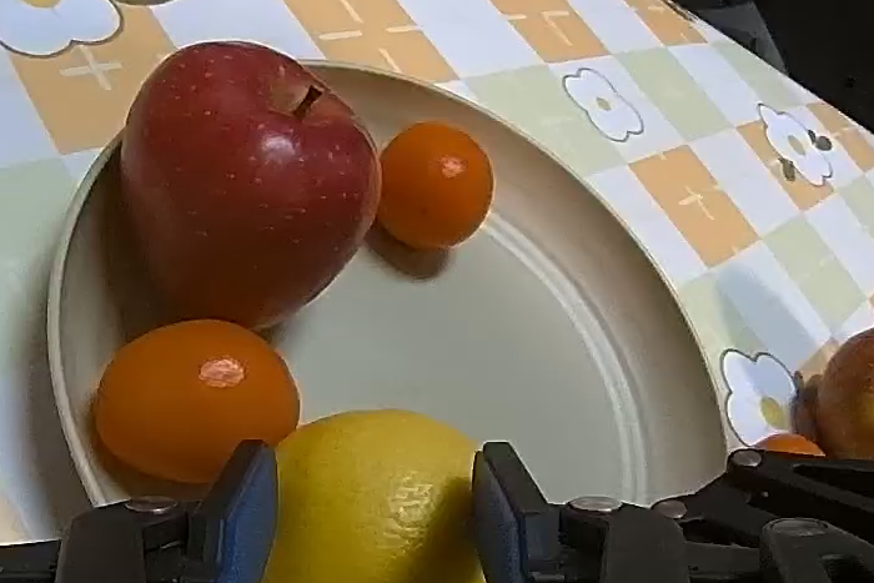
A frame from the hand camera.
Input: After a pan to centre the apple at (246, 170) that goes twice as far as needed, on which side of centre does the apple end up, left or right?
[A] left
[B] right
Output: B
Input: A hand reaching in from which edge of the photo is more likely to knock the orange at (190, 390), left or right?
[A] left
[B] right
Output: A
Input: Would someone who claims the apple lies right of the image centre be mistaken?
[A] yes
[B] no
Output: A
